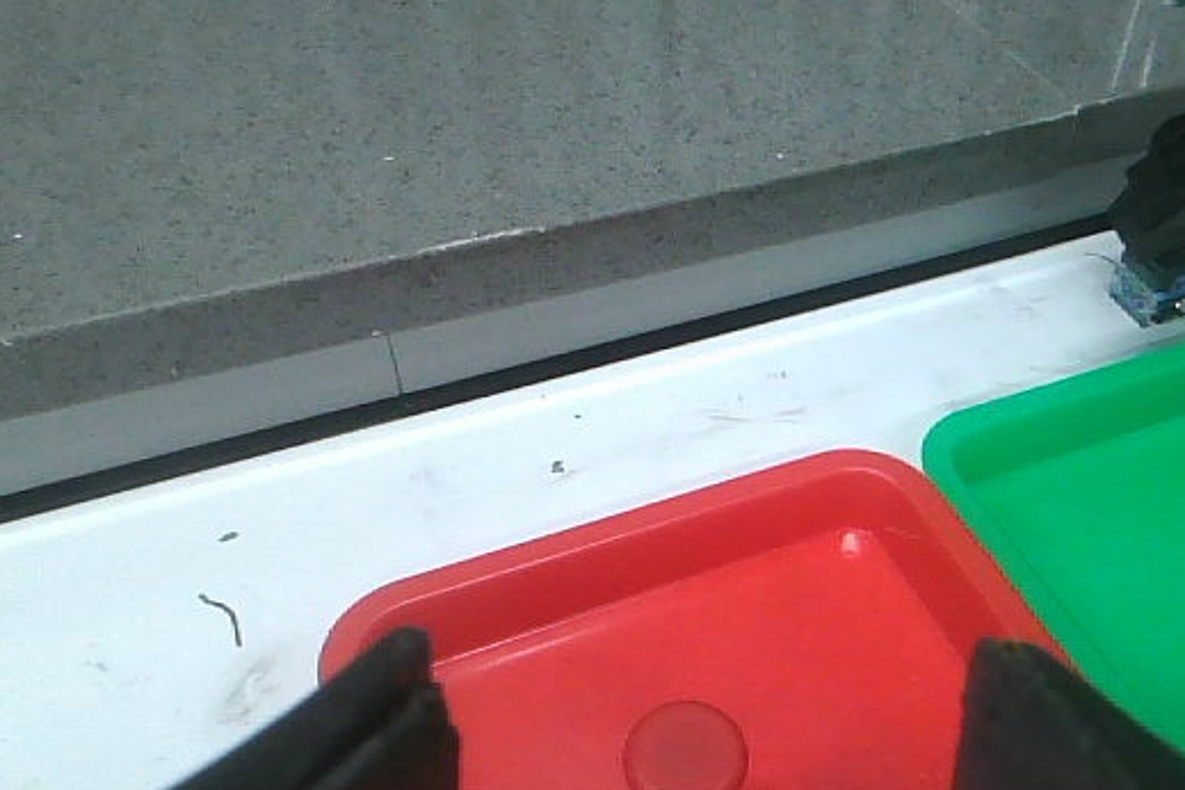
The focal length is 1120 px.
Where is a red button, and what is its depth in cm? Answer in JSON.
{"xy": [686, 756], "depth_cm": 34.1}
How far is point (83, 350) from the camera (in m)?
0.458
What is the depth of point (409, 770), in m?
0.097
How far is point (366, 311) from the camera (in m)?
0.500
